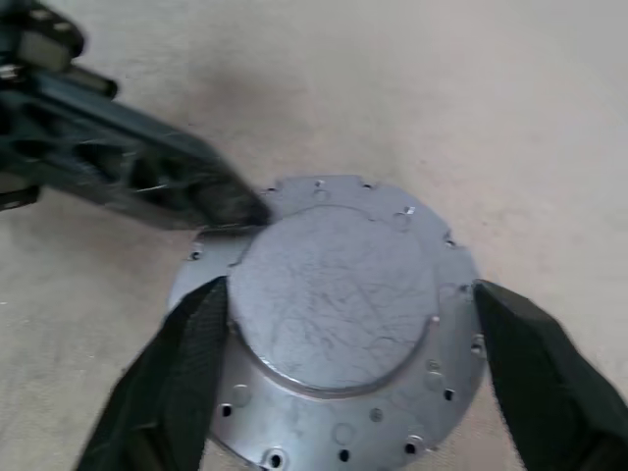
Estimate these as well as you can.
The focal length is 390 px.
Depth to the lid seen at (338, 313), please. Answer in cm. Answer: 9.4 centimetres
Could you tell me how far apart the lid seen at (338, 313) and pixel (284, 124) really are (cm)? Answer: 12.0 centimetres
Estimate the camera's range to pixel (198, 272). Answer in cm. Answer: 10.5 centimetres
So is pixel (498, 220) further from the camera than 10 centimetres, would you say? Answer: yep
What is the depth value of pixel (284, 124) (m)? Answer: 0.188 metres
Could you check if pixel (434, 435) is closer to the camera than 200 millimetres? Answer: yep
